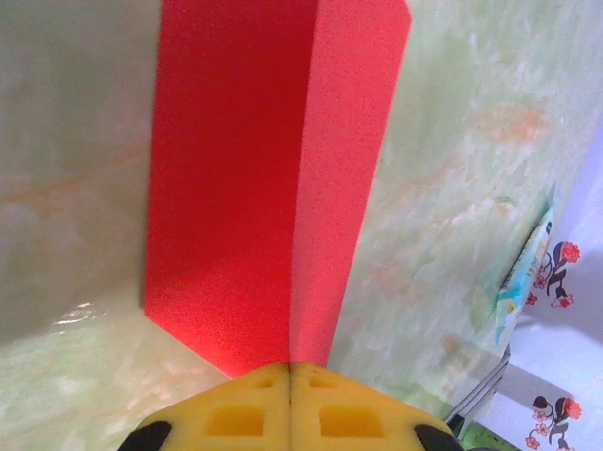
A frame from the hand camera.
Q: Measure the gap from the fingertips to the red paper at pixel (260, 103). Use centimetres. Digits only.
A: 6
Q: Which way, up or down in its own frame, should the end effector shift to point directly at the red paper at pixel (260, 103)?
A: up
